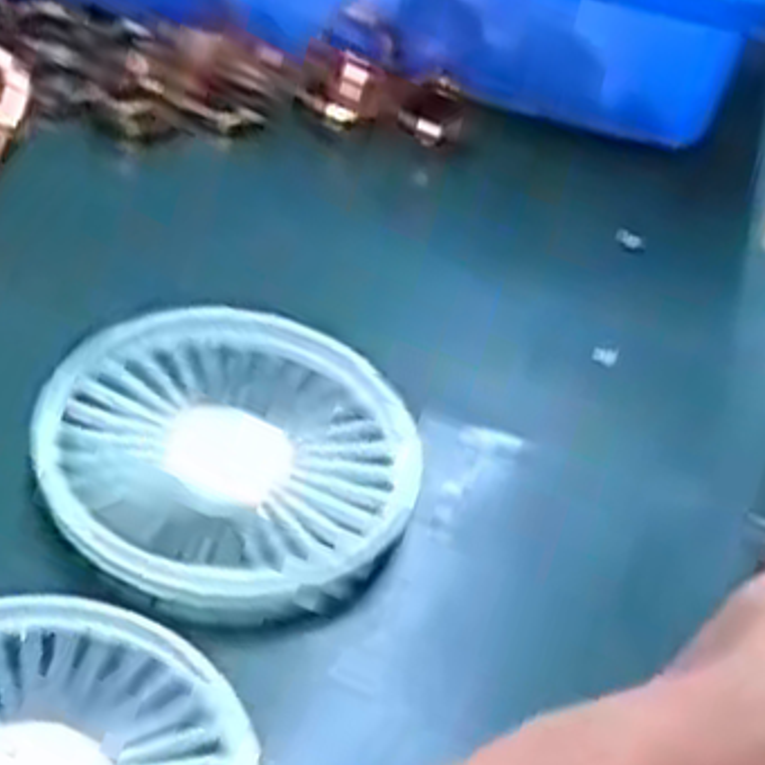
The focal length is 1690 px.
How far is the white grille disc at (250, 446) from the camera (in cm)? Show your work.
Endpoints: (29, 458), (422, 458)
Physical span ≈ 9.5 cm
Span in pixels = 422 - 29 = 393 px
Depth = focal length · physical span / span in pixels = 1690 · 9.5 / 393 = 40.9 cm
